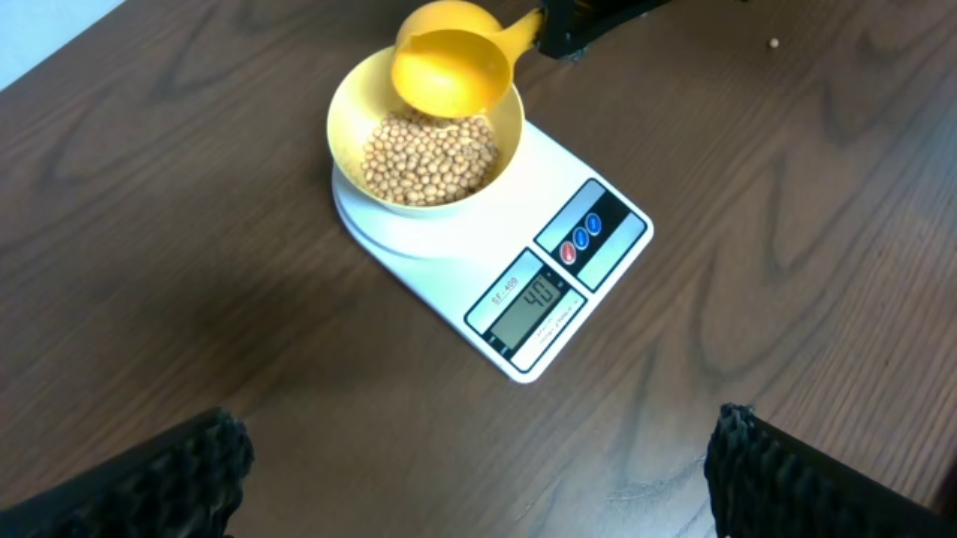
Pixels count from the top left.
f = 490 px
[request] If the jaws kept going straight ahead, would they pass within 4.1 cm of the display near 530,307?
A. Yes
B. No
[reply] B.
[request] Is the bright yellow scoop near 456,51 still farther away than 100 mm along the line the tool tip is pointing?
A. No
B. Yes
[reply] B.
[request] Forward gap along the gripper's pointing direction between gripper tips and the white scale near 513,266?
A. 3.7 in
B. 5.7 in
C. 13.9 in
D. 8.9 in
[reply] D.
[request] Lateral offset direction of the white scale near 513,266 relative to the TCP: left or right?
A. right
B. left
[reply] A.
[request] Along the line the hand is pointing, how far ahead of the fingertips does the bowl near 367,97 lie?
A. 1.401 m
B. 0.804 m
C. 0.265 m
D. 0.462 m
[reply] C.
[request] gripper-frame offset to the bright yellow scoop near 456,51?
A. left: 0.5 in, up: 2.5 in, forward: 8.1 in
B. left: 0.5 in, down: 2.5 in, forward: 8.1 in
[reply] A.
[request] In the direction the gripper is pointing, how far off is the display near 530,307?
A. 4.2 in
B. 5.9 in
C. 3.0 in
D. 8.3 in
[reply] D.
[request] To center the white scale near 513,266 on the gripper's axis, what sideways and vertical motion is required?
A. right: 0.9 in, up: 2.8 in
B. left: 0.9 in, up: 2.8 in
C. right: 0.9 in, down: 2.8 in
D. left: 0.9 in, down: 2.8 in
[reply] C.
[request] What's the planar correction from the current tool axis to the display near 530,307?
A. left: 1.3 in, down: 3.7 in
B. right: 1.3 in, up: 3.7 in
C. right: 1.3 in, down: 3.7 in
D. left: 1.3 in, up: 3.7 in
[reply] C.
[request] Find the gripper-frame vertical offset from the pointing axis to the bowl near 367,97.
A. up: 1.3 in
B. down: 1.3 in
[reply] A.
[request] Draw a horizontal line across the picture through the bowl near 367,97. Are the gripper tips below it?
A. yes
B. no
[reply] A.
